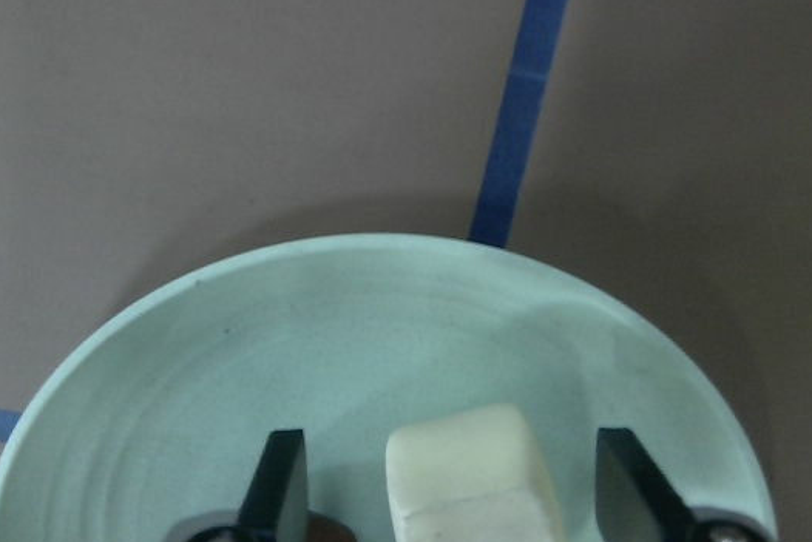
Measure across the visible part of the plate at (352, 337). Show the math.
Actual size ≈ 16.1 cm
Edge pixels: (30, 405), (726, 405)
Size in the image = 726 − 30 = 696 px
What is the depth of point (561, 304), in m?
0.169
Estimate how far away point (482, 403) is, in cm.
19.0
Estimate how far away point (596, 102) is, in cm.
17.5
